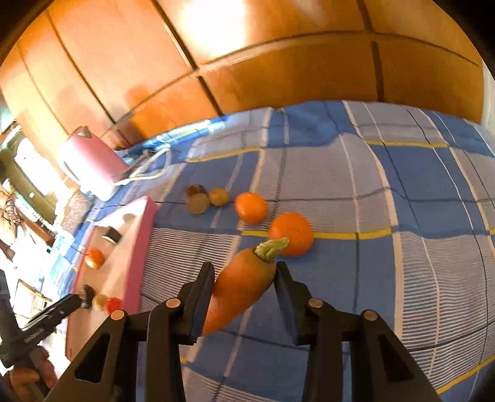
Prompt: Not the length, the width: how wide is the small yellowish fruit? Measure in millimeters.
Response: 27 mm

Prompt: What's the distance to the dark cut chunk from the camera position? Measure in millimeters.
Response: 251 mm

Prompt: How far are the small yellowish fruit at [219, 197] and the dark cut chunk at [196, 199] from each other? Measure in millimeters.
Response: 31 mm

